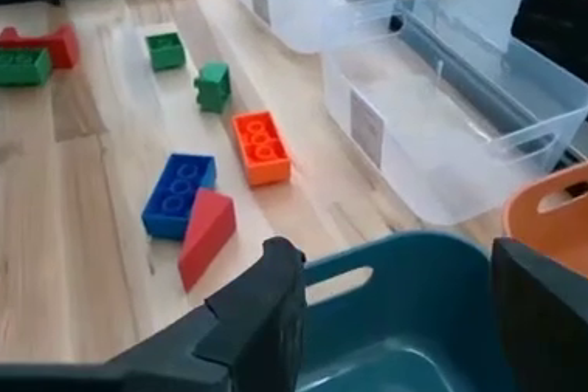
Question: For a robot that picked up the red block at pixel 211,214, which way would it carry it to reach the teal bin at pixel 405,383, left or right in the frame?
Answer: Right.

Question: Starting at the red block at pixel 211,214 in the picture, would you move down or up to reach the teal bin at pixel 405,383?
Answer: Down.

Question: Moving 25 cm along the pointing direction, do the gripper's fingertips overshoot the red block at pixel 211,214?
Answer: Yep.

